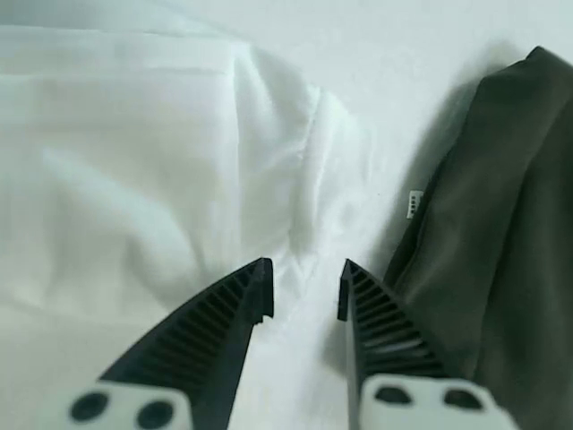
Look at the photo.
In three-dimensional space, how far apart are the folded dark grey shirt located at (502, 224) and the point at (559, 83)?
Roughly 6.2 cm.
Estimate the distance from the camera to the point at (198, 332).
Roughly 9.6 cm.
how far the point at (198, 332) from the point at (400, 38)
Roughly 14.7 cm.
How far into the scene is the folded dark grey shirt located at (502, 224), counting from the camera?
Roughly 16.7 cm.
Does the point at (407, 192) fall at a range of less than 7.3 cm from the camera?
No.
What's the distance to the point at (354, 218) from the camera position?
Roughly 17.1 cm.
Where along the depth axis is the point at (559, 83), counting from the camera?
Roughly 16.5 cm.
